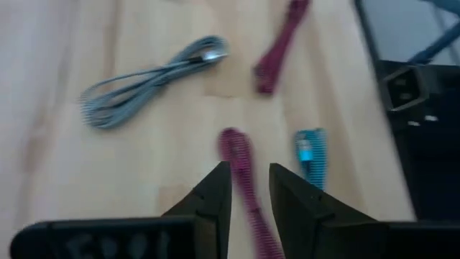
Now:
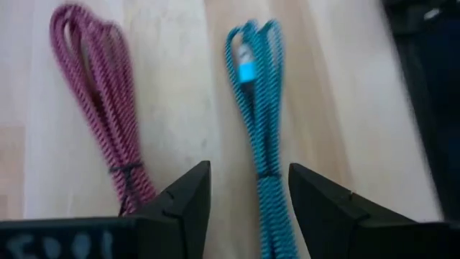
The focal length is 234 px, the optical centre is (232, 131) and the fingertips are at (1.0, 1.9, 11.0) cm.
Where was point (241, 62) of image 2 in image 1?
[302, 150]
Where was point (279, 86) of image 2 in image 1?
[326, 166]
